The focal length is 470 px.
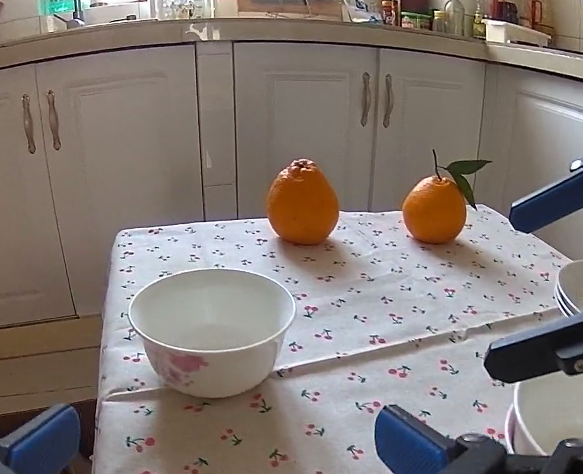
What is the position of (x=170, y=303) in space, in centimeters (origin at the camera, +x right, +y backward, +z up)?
(-8.7, -33.1, -4.8)

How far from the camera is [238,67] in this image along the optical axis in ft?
3.515

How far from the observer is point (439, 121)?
1.297m

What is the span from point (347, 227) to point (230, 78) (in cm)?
64.3

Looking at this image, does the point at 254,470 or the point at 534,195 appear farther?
the point at 254,470

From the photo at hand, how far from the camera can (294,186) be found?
508 mm

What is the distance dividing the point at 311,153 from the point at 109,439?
1035mm

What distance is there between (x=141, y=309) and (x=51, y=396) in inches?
37.20

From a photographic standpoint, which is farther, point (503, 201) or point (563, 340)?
point (503, 201)

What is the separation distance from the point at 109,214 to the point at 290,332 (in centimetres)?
86.3

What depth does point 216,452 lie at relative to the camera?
256mm

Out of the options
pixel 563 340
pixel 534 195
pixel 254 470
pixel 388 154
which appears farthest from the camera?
pixel 388 154

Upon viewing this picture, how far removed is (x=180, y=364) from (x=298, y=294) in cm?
18.6

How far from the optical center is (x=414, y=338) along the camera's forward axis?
375 millimetres

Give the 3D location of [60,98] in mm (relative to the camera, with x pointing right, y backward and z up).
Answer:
(-514, -956, 334)

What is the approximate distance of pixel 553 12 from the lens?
144.4 cm

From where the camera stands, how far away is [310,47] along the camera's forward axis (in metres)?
1.106

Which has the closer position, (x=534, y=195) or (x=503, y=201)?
(x=534, y=195)

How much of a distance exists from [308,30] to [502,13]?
2.782 feet

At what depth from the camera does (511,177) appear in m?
1.263

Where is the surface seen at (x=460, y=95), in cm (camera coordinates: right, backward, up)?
(50.0, -128.4, 42.1)

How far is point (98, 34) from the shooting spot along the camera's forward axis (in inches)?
35.52

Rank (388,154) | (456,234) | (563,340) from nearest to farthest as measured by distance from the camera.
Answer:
(563,340) < (456,234) < (388,154)
